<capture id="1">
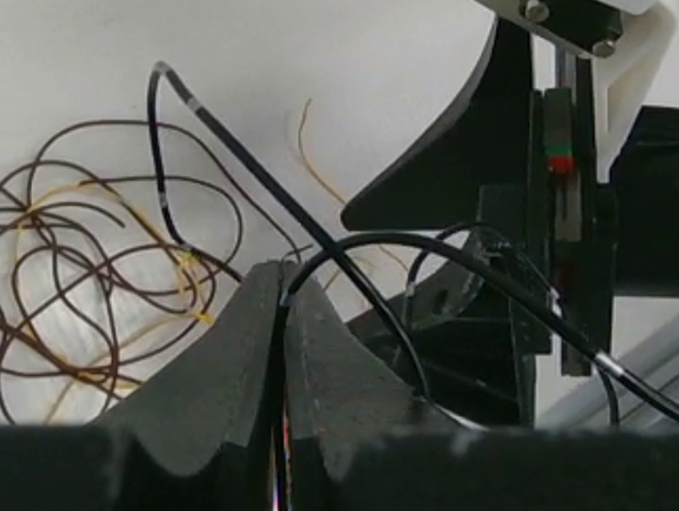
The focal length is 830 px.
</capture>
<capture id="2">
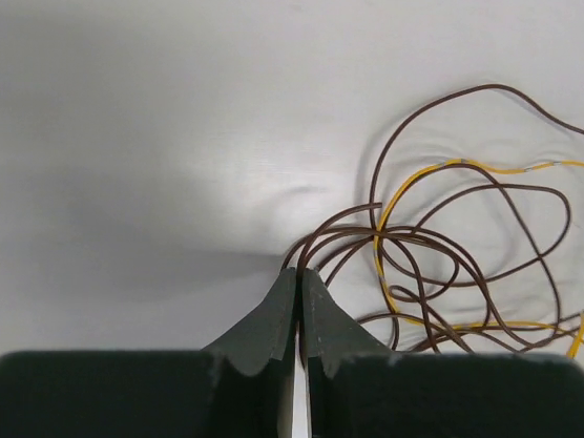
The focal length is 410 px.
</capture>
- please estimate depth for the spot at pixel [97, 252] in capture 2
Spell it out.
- one hundred thirty-six millimetres
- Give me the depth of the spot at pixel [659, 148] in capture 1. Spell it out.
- two hundred thirty-eight millimetres
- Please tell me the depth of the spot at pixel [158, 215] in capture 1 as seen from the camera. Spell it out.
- three hundred sixty-nine millimetres
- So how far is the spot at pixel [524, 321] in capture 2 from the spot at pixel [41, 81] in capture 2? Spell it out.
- two hundred twenty-eight millimetres
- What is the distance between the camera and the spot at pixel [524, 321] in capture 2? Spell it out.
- two hundred three millimetres
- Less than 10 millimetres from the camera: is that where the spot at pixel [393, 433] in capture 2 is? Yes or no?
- no
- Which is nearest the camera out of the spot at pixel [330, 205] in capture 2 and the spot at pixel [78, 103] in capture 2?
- the spot at pixel [78, 103] in capture 2
